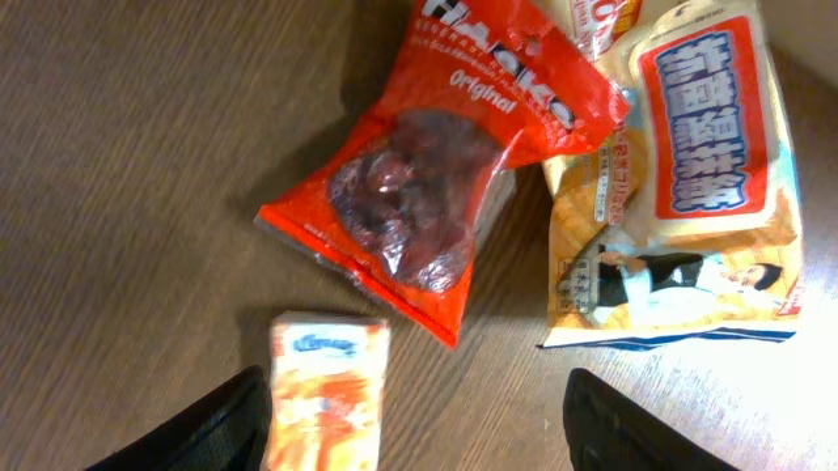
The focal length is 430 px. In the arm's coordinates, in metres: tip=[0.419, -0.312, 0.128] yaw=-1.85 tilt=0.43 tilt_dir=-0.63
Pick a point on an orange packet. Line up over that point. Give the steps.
Orange packet: at (327, 347)
Spot straight below the gripper: (380, 302)
Error right in the image ≈ -0.024 m
Error up in the image ≈ -0.020 m
Image right, in the arm's axes = (cos(yaw), sin(yaw)) = (cos(-1.85), sin(-1.85)) = (-0.276, -0.961)
Image up, in the arm's axes = (-sin(yaw), cos(yaw)) = (0.961, -0.276)
Move = error right × image right + error up × image up = -0.024 × (-0.276, -0.961) + (-0.020) × (0.961, -0.276) = (-0.013, 0.029) m
New position = tip + move = (0.419, -0.312) + (-0.013, 0.029) = (0.406, -0.283) m
Distance to move = √((-0.013)² + 0.029²) = 0.032 m
Lined up before the move (within 0.02 m)? 0.032 ≥ 0.02, so no
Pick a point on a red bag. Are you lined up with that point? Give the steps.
Red bag: at (499, 100)
Spot straight below the gripper: (380, 302)
Error right in the image ≈ 0.051 m
Error up in the image ≈ 0.094 m
Image right, in the arm's axes = (cos(yaw), sin(yaw)) = (cos(-1.85), sin(-1.85)) = (-0.276, -0.961)
Image up, in the arm's axes = (-sin(yaw), cos(yaw)) = (0.961, -0.276)
Move = error right × image right + error up × image up = 0.051 × (-0.276, -0.961) + 0.094 × (0.961, -0.276) = (0.076, -0.075) m
New position = tip + move = (0.419, -0.312) + (0.076, -0.075) = (0.495, -0.387) m
Distance to move = √(0.076² + (-0.075)²) = 0.107 m
Lined up (within 0.02 m)? 0.107 ≥ 0.02, so no
